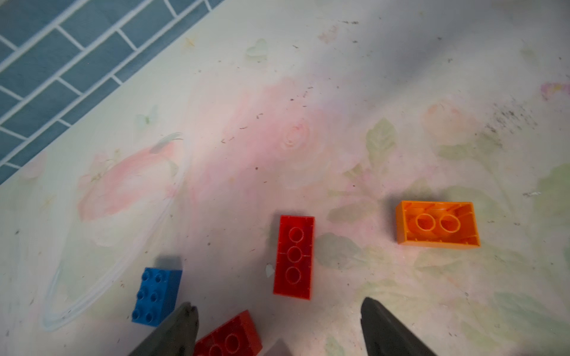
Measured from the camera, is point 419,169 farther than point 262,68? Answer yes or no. No
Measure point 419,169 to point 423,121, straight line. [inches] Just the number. 2.0
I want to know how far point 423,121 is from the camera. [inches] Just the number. 7.9
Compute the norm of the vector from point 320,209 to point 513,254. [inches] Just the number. 5.9
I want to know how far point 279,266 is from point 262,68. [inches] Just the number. 9.6
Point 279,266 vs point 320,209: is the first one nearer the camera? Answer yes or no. Yes
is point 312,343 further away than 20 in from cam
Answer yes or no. No
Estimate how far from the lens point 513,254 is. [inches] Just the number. 6.1
